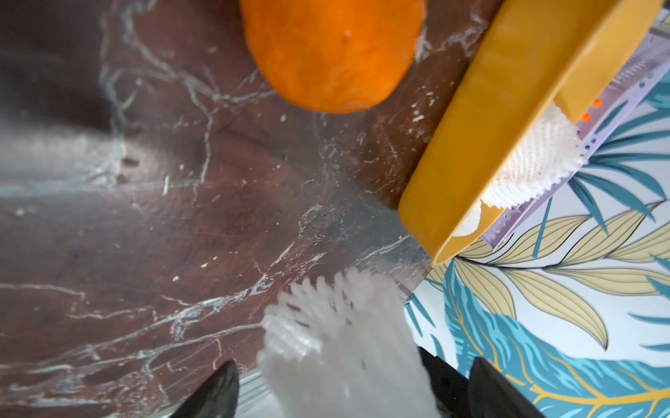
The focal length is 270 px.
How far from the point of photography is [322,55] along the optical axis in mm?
80

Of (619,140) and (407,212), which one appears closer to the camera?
(407,212)

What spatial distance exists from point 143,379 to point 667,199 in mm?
824

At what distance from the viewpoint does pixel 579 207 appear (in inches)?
21.63

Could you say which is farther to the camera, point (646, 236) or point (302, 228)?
point (646, 236)

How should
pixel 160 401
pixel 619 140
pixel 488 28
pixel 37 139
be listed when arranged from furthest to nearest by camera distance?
pixel 619 140 → pixel 160 401 → pixel 488 28 → pixel 37 139

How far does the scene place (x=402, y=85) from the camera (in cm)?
17.3

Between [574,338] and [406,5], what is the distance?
72.4 centimetres

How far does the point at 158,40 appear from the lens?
0.09 metres

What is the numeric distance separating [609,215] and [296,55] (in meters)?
0.72

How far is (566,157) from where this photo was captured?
0.22 metres

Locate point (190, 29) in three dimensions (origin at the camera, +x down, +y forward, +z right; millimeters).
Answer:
(-55, 94, -47)

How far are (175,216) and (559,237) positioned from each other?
716mm

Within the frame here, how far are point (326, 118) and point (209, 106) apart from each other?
61 mm

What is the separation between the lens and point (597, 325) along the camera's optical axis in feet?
1.67

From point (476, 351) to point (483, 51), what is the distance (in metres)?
0.67

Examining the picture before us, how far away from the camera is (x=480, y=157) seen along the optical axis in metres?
0.19

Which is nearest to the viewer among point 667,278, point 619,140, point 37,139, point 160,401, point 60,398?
point 37,139

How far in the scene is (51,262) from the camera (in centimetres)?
11.3

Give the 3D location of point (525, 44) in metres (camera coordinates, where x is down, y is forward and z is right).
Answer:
(-0.097, 0.166, 0.121)

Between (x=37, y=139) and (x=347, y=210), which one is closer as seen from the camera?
(x=37, y=139)

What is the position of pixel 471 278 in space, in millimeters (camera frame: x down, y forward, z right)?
(166, 663, 346)

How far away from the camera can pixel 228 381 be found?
87 millimetres
